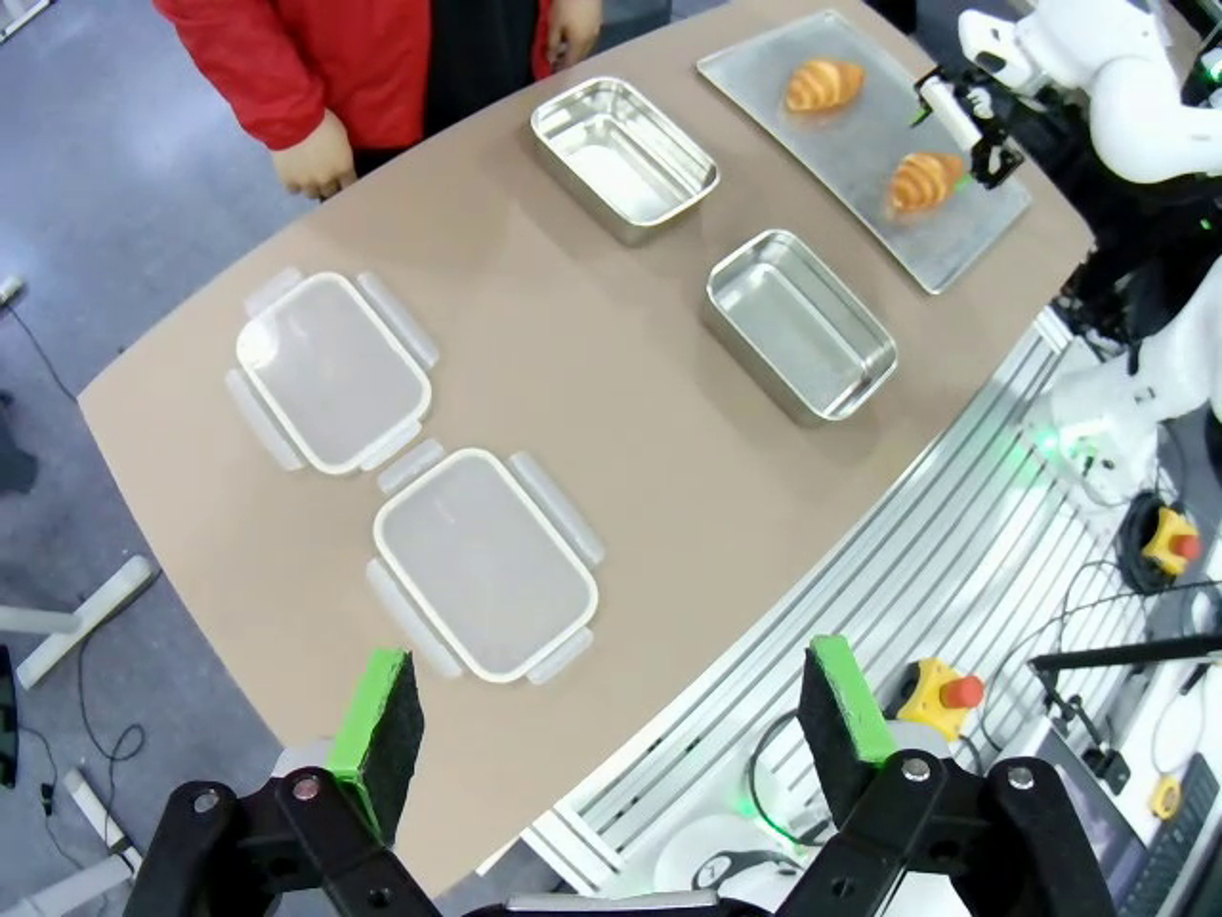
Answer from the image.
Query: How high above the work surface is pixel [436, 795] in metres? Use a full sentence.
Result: Measured up from the work surface, pixel [436, 795] is at 0.000 meters.
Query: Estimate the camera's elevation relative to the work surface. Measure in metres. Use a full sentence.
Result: The camera is 0.594 meters above the work surface.
